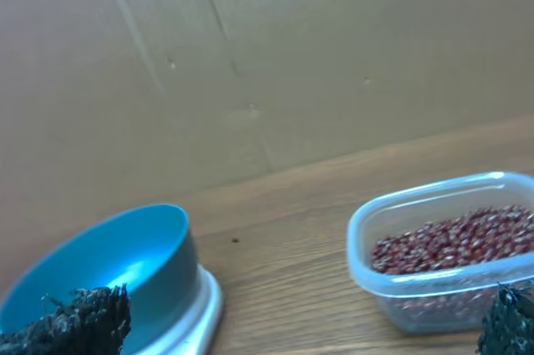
Would the hand remain short of the bowl at pixel <437, 300> following a 21 cm forward move along its axis? No.
Determine the left-right offset of the bowl at pixel <437, 300> from the fingertips. Tell me briefly. Approximately 8 cm to the right.
